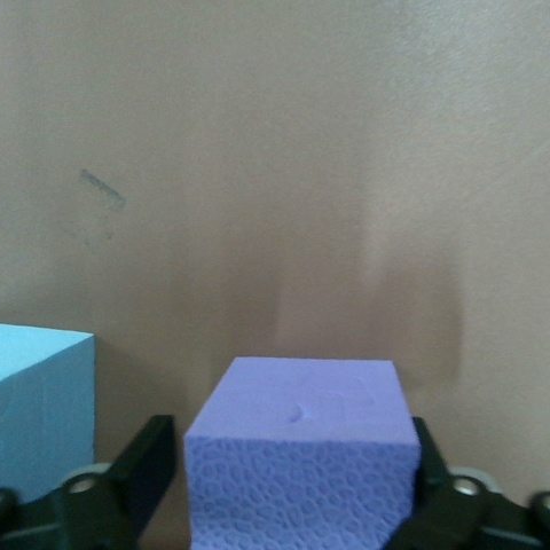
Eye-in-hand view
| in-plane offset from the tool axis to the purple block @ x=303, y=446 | right by 0.7 centimeters, up by 2.4 centimeters |
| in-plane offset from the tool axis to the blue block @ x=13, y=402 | left by 8.1 centimeters, up by 2.8 centimeters |
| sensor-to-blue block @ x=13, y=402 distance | 13.3 centimeters |
